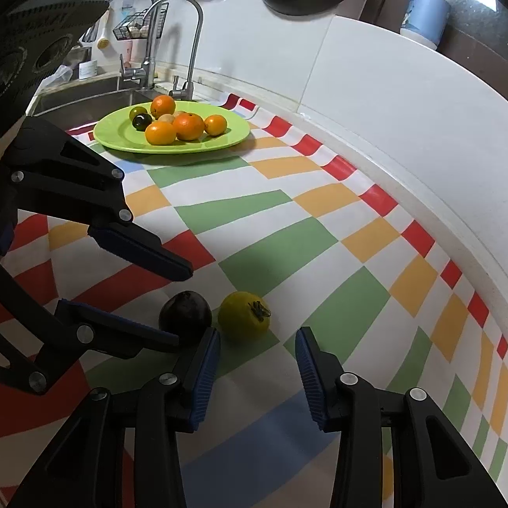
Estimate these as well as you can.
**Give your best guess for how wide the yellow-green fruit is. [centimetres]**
about 2.9cm

